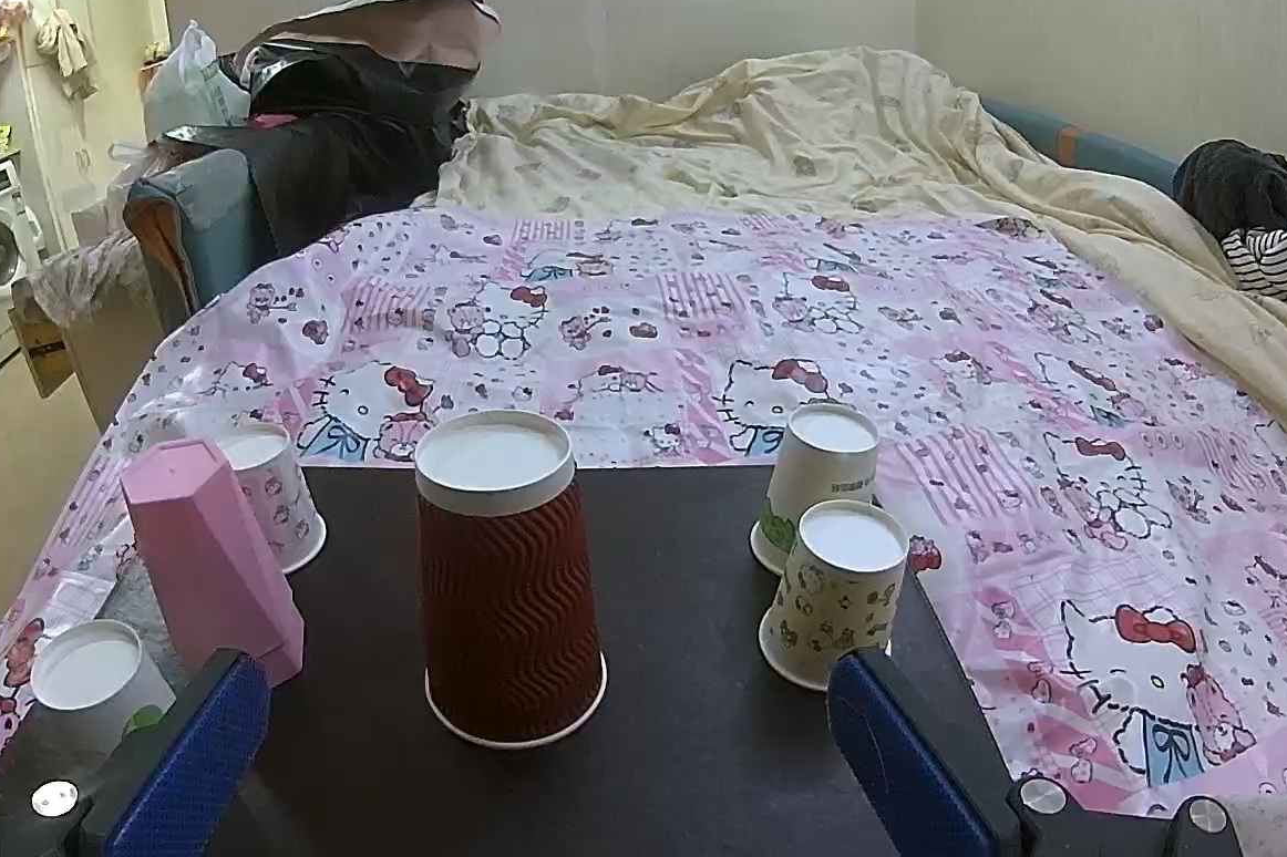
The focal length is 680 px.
If the picture were rotated 90 degrees to the left, would the cartoon-print cup at (836, 600) sit above or below the ribbed maroon paper cup at (516, 670)?
A: below
B: above
B
After a quarter turn clockwise, is the cartoon-print cup at (836, 600) below or above the ribbed maroon paper cup at (516, 670)?
A: below
B: above
A
